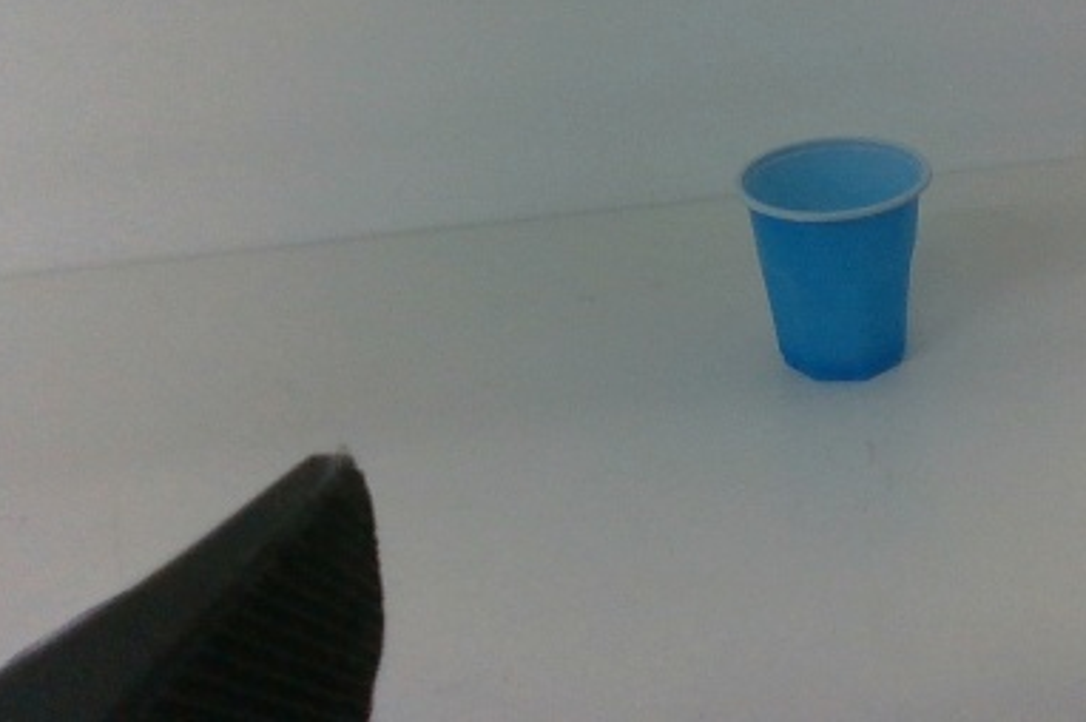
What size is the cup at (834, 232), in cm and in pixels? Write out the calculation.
Real size ≈ 9.2 cm
Edge pixels: (834, 140), (834, 379)
Size in the image = 379 - 140 = 239 px
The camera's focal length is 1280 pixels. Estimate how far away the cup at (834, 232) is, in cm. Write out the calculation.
Distance from the camera = focal length × real size / size in the image = 1280 × 9.2 / 239 = 49.3 cm
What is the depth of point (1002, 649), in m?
0.35
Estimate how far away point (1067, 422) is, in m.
0.45
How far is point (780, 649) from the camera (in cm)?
36.1
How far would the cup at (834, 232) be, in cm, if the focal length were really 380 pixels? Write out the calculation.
Distance from the camera = focal length × real size / size in the image = 380 × 9.2 / 239 = 14.6 cm
